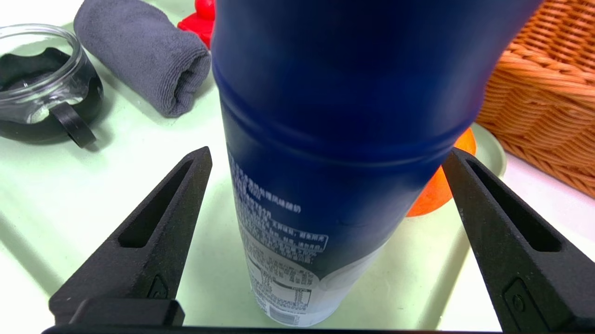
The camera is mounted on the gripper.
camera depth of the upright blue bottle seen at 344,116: 5 centimetres
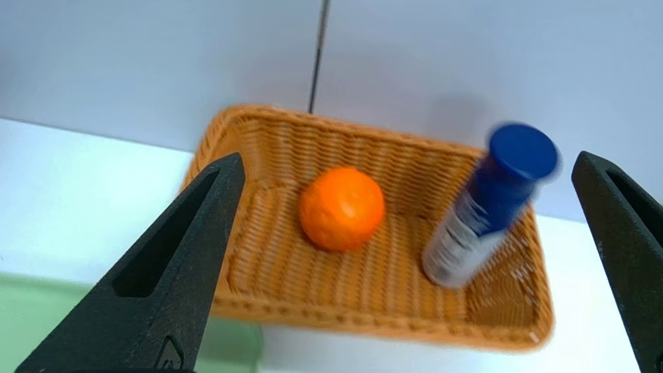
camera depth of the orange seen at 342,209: 36 centimetres
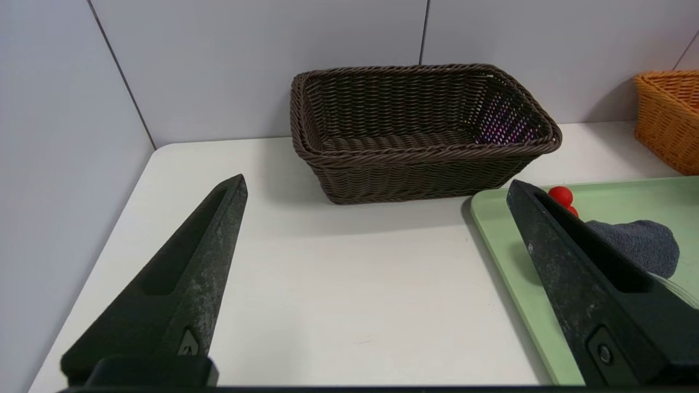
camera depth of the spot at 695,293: 35 centimetres
